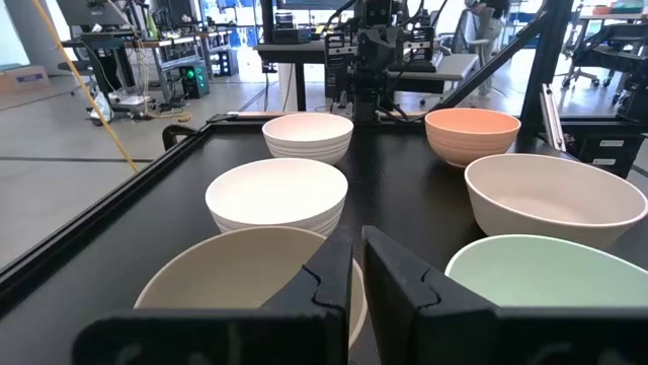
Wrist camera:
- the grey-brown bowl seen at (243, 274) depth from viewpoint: 11 in.
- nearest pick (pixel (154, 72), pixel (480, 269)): Pixel (480, 269).
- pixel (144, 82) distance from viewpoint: 183 in.
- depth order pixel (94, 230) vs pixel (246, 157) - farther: Pixel (246, 157).
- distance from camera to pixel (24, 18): 203 in.
